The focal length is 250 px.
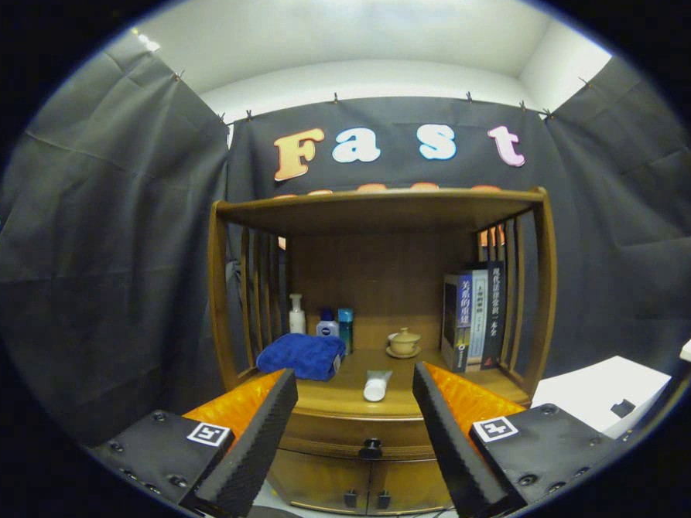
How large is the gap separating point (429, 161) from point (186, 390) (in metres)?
1.692

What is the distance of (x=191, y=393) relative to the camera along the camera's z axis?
2.573 feet

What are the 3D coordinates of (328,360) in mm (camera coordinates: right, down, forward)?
(-38, 247, 497)

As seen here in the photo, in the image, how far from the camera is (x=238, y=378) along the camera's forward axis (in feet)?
1.416

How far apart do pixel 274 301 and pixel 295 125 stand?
135.0 centimetres

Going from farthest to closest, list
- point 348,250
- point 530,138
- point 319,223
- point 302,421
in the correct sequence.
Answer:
point 530,138 > point 348,250 > point 319,223 > point 302,421

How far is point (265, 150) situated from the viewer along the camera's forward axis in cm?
140.3

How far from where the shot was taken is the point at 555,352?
0.829m

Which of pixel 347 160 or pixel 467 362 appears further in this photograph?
pixel 347 160

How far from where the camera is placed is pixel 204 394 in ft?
2.731

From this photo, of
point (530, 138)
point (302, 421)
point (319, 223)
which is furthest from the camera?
point (530, 138)

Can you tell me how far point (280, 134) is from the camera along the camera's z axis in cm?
140.4

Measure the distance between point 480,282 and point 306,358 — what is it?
40.8cm

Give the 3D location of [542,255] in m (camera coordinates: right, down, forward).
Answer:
(0.320, -0.010, 0.325)

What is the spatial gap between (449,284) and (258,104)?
6.504 ft

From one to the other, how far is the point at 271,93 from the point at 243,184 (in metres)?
1.022

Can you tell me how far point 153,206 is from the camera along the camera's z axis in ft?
2.599

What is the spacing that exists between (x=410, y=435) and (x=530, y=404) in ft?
0.723

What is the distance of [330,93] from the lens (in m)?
1.449

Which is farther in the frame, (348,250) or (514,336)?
(348,250)

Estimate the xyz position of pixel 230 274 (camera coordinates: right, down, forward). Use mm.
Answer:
(-579, 87, 1190)

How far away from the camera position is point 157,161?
2.646 ft
